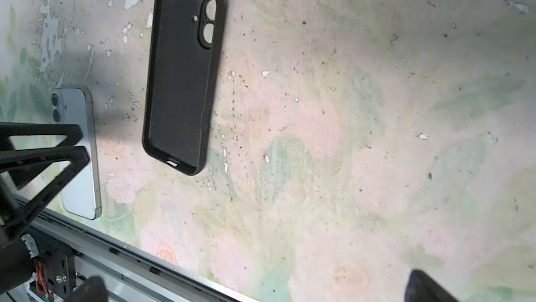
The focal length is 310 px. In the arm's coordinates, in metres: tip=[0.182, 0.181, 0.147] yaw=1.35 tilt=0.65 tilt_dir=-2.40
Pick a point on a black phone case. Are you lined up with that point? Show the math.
Black phone case: at (182, 69)
Going straight down, the gripper lands at: (353, 173)
Offset right in the image ~ -0.150 m
Offset up in the image ~ 0.068 m
Image right, in the arm's axes = (cos(yaw), sin(yaw)) = (cos(1.35), sin(1.35)) = (0.219, 0.976)
Image up, in the arm's axes = (-sin(yaw), cos(yaw)) = (-0.976, 0.219)
Move = offset right * image right + offset up * image up = -0.150 * (0.219, 0.976) + 0.068 * (-0.976, 0.219) = (-0.099, -0.132) m
New position = tip + move = (0.182, 0.181) + (-0.099, -0.132) = (0.083, 0.049) m
Distance to move = sqrt((-0.099)**2 + (-0.132)**2) = 0.165 m
Lined up (within 0.02 m)? 0.165 >= 0.02, so no
